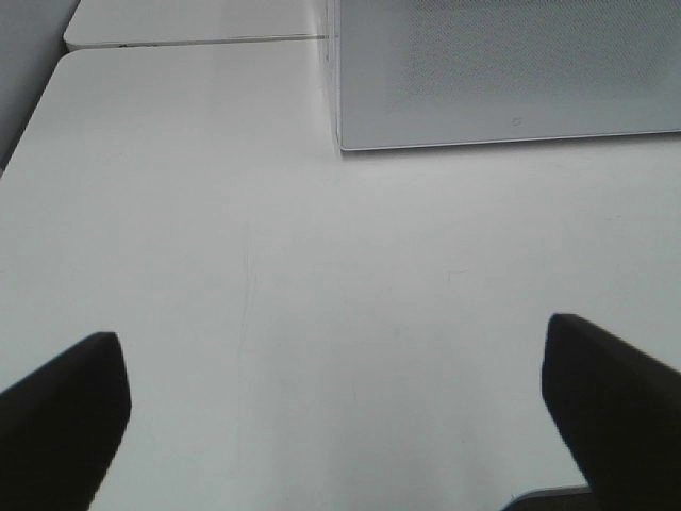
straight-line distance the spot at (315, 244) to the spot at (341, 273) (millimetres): 39
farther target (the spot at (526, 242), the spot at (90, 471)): spot at (526, 242)
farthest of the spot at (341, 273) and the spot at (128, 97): spot at (128, 97)
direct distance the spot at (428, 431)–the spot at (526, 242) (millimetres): 187
